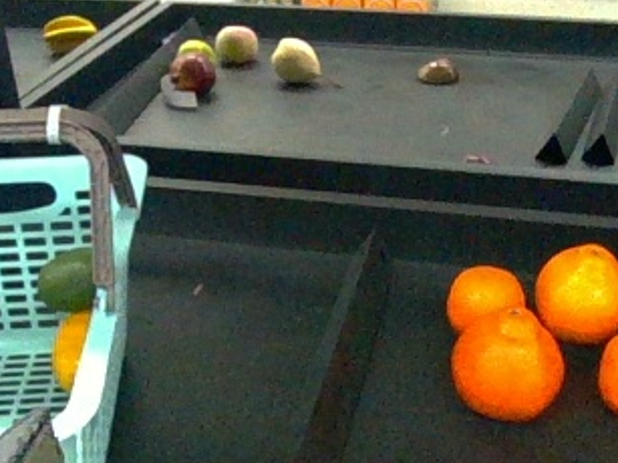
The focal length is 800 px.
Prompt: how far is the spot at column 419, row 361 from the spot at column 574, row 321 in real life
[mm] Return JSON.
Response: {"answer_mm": 153}

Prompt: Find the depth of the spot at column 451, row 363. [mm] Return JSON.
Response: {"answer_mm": 731}

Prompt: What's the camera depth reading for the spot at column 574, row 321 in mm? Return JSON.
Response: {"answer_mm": 763}

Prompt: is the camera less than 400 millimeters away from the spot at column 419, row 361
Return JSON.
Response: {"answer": false}

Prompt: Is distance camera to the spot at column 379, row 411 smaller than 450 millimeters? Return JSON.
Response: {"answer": false}

